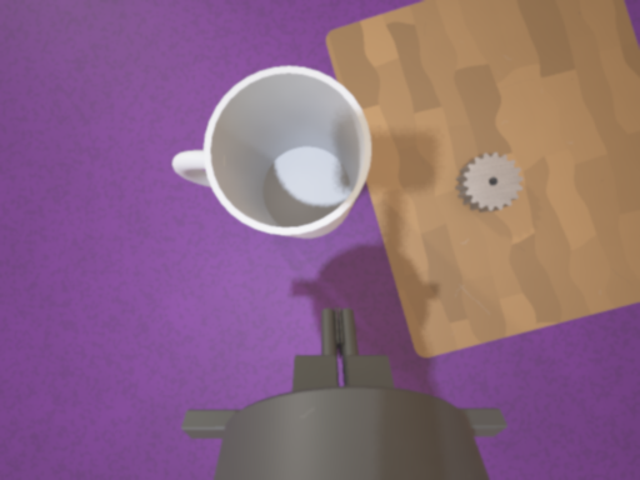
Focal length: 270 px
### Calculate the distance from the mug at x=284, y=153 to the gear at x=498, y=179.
~17.4 cm

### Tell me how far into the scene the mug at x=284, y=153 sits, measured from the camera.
~23.5 cm

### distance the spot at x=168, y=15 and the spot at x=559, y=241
~39.1 cm

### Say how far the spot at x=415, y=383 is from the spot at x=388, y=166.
~18.5 cm

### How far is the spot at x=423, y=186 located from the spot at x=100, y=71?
~30.5 cm

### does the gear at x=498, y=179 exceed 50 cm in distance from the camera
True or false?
False

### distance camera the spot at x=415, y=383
~23.3 cm

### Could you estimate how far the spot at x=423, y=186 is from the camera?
~23.3 cm

